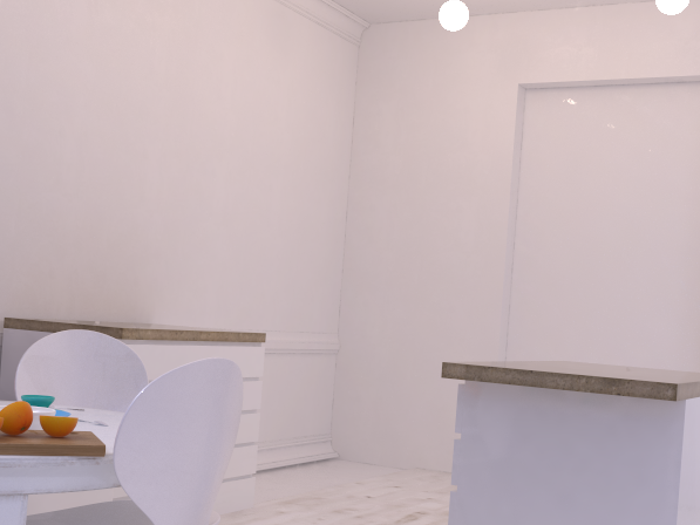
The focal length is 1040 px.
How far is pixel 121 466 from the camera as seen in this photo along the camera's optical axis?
6.96 feet

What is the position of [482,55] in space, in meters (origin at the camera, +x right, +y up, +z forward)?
(0.84, 1.31, 6.71)

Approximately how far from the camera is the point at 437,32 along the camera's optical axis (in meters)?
6.88

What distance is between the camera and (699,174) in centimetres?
614

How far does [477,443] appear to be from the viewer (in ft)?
9.95

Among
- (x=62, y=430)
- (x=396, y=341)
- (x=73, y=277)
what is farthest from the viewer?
(x=396, y=341)

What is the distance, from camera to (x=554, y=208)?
6.54 metres

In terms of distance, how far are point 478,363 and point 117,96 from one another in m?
2.74

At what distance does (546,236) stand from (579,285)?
14.8 inches

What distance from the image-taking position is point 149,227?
5283mm

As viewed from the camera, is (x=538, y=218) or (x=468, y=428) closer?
(x=468, y=428)

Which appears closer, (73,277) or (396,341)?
(73,277)

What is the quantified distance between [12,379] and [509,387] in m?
2.32

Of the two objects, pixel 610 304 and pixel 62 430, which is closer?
pixel 62 430

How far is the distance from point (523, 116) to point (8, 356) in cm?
369

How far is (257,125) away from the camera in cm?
611

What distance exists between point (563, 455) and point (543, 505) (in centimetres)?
16

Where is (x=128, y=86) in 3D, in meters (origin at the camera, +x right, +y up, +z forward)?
(-1.08, 0.86, 5.11)

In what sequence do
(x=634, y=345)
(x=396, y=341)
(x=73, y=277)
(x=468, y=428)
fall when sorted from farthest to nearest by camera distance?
(x=396, y=341)
(x=634, y=345)
(x=73, y=277)
(x=468, y=428)

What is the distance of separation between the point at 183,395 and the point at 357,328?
4.81 metres

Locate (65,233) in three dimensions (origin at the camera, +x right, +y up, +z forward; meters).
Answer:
(-1.30, 0.13, 4.76)

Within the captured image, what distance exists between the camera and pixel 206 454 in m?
2.27

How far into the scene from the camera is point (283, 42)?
632 centimetres
